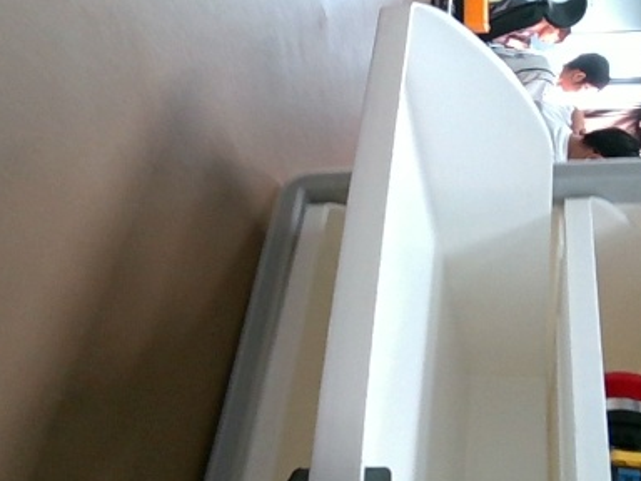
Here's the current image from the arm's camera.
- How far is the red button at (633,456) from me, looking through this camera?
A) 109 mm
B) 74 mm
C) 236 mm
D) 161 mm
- C
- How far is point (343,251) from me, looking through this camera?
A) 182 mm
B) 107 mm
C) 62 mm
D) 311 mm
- A
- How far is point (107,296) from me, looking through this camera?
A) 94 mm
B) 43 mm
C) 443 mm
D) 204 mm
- D
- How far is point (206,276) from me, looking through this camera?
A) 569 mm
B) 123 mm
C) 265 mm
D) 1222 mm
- C
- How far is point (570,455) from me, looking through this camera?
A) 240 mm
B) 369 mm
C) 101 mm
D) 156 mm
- A
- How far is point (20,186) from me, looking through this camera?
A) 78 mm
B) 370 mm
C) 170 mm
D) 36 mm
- C
